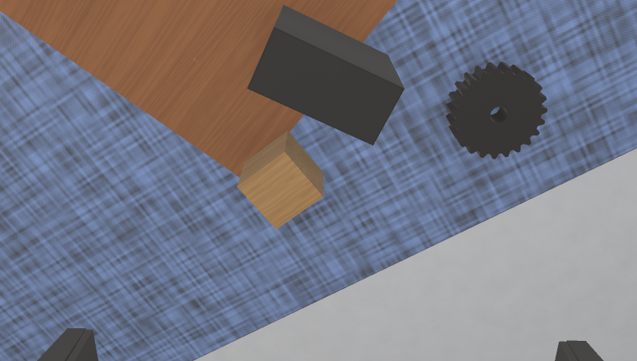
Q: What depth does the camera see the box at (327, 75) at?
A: approximately 263 mm
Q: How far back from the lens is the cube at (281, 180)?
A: approximately 326 mm
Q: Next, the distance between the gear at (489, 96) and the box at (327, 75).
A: approximately 112 mm
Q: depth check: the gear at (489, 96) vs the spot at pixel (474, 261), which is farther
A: the spot at pixel (474, 261)
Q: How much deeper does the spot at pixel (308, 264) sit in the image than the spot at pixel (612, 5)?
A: approximately 71 mm
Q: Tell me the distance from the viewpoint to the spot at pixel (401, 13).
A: approximately 322 mm
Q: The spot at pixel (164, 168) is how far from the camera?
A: approximately 362 mm
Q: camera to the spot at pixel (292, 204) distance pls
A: approximately 332 mm
